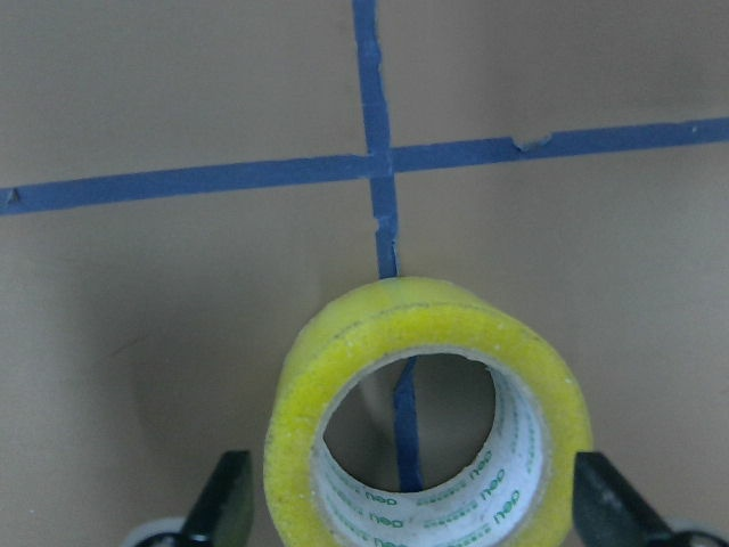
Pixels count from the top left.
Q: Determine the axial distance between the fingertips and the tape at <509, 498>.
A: 3.5 centimeters
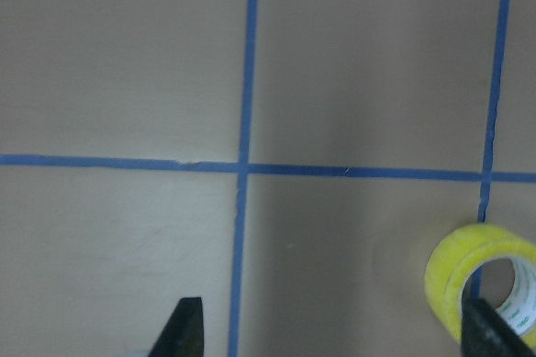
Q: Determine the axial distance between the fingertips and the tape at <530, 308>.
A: 23.3 centimeters
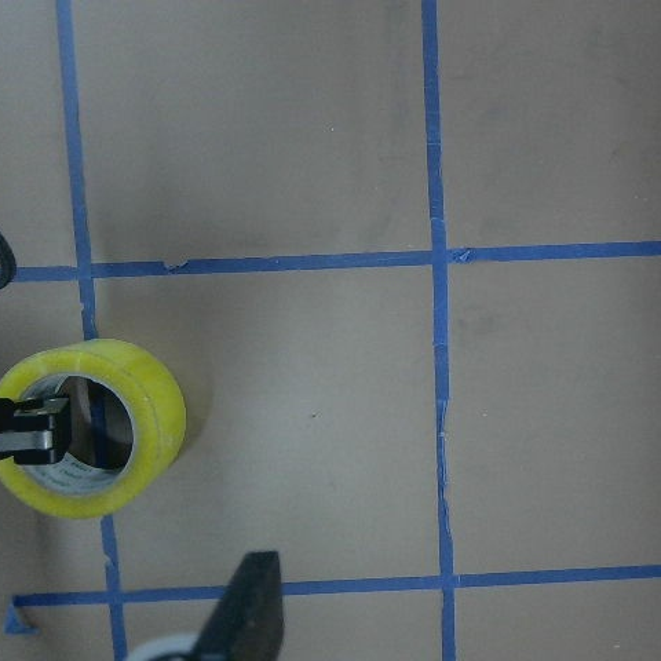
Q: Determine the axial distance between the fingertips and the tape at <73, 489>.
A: 25.4 centimeters
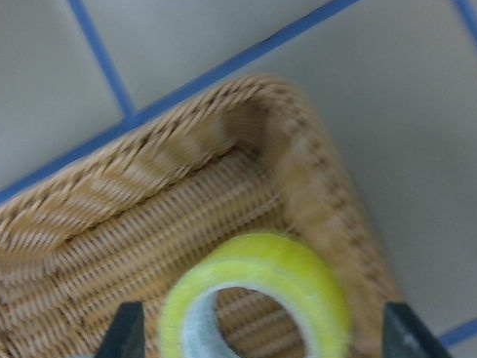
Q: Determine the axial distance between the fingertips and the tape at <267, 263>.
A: 9.1 centimeters
